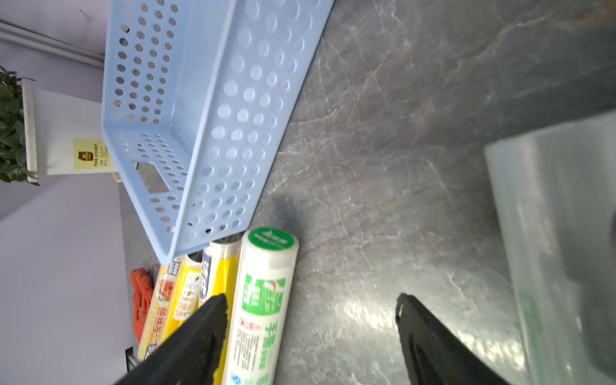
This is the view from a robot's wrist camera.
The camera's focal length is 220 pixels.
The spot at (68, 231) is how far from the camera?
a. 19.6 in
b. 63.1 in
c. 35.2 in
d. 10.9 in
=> a
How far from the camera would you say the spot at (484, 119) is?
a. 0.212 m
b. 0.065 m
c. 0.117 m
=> c
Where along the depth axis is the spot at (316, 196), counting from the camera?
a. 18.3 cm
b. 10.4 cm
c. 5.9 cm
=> a
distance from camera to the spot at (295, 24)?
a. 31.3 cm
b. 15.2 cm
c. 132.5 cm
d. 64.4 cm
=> b
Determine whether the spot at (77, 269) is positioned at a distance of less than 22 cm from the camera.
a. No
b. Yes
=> a
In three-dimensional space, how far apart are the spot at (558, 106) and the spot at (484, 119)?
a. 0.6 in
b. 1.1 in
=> b
